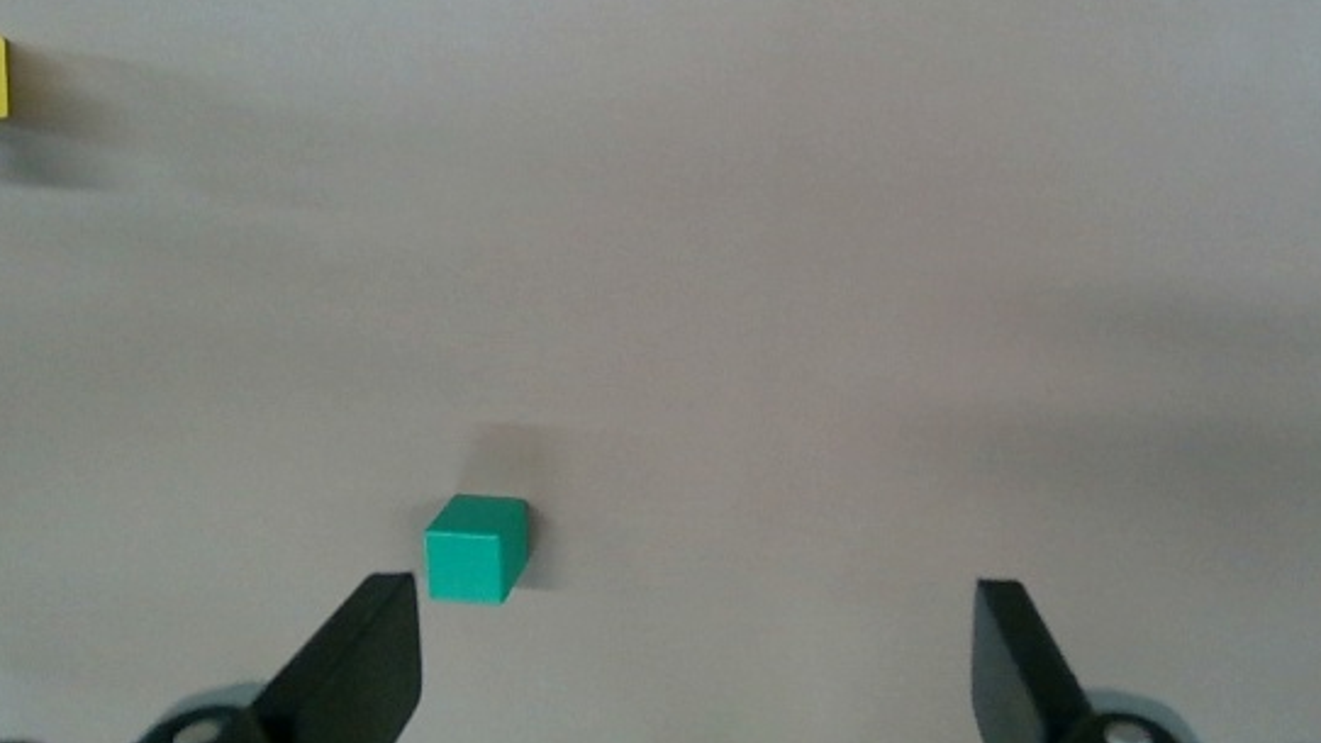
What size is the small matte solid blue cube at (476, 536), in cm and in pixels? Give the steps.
Real size: about 6.7 cm
Endpoints: (476, 495), (476, 602)
Size in pixels = 602 - 495 = 107 px
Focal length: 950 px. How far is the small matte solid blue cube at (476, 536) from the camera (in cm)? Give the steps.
Distance = focal length * real size / size in pixels = 950 * 6.7 / 107 = 59.5 cm
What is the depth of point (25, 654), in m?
0.68
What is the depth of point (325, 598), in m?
0.65
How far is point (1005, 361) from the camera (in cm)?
58.3
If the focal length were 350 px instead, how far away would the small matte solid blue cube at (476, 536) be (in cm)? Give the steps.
Distance = focal length * real size / size in pixels = 350 * 6.7 / 107 = 21.9 cm
